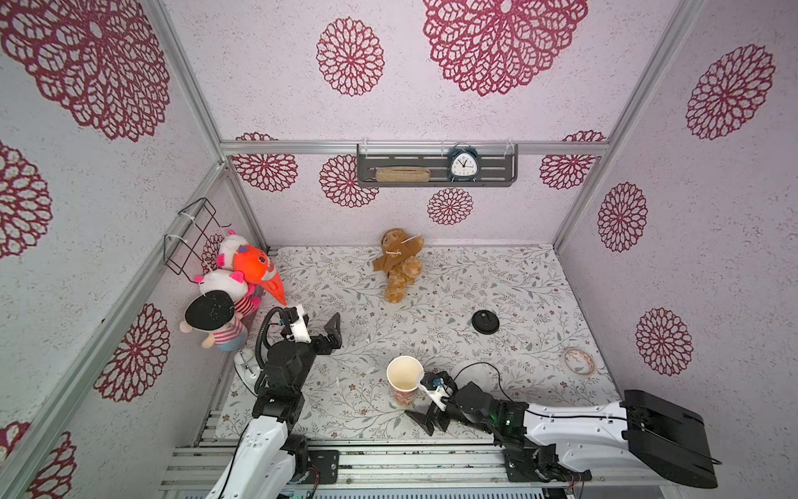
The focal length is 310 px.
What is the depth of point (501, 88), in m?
0.840
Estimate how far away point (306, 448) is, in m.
0.680
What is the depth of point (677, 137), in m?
0.752
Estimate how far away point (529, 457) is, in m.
0.764
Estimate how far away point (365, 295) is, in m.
1.093
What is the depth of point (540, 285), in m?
1.123
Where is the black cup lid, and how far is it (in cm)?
(485, 322), 100.7 cm
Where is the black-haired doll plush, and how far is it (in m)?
(215, 312), 0.784 m
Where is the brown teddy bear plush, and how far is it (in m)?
(399, 257), 1.091 m
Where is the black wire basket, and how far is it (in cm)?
(184, 250), 76.8 cm
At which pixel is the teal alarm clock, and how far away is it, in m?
(464, 165), 0.916 m
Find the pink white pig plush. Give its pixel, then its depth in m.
(223, 278), 0.858 m
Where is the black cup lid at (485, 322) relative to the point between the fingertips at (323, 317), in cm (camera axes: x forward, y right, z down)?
20.1, 47.8, 4.2
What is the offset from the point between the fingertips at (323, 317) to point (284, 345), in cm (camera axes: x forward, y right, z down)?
-18.4, -3.5, 3.2
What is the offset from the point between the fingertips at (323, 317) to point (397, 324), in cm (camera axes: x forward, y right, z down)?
21.0, 19.1, 5.1
